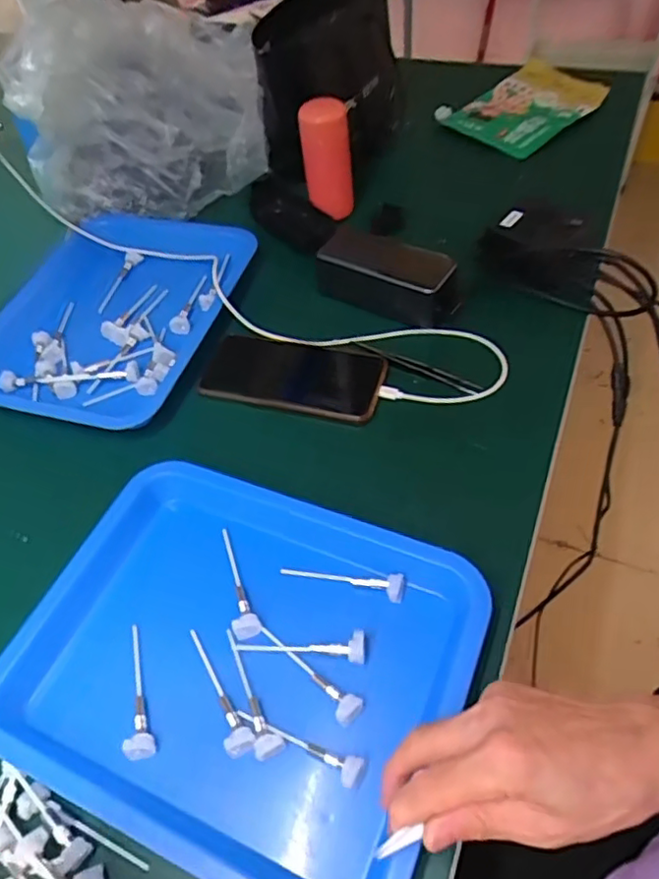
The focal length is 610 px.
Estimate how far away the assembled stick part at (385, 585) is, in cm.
43.0
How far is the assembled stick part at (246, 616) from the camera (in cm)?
43.7
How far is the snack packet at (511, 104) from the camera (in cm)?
80.7
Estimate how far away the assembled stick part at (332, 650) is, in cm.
40.2
